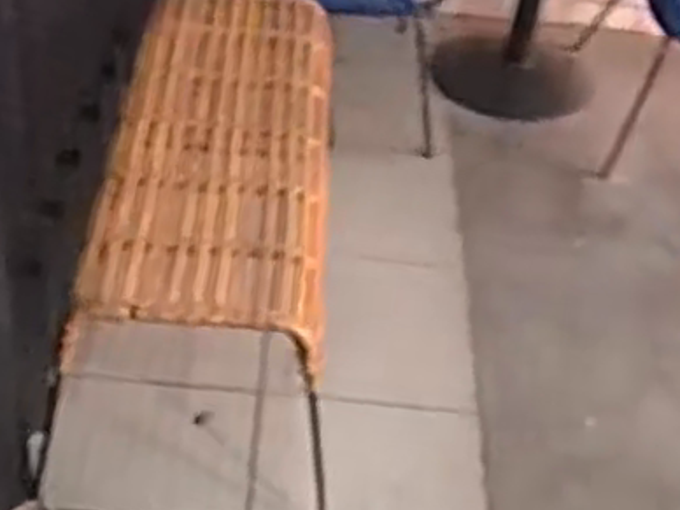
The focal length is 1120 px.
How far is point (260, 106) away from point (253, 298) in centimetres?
44.7

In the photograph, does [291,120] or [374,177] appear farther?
[374,177]

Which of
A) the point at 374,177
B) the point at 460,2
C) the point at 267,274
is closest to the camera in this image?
the point at 267,274

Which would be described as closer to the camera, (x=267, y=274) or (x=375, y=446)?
(x=267, y=274)

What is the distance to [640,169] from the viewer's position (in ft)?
7.64

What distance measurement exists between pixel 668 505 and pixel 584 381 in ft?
0.78

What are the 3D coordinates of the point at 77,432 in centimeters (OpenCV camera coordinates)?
(-38.9, 26.2, 165.4)

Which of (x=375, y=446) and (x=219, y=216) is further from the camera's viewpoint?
(x=375, y=446)

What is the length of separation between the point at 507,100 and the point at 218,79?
3.147 feet

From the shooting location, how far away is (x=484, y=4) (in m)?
2.52

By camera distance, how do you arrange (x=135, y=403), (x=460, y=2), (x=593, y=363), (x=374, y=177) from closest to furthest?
1. (x=135, y=403)
2. (x=593, y=363)
3. (x=374, y=177)
4. (x=460, y=2)

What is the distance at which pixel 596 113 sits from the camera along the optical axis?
2.42 meters

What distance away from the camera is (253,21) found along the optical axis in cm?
195.6

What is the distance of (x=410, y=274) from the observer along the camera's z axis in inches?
80.45

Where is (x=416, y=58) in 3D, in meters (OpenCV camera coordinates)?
(0.155, -0.402, 2.272)

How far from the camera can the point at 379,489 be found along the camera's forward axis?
1.74 meters

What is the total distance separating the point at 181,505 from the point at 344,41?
101.0cm

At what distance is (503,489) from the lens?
6.304 feet

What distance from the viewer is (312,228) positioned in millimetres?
1609

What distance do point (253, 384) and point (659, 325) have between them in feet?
2.68

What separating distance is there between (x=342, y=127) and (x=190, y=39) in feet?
1.58

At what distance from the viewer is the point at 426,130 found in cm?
229.9

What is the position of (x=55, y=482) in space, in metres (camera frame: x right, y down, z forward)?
(-0.415, 0.331, 1.623)
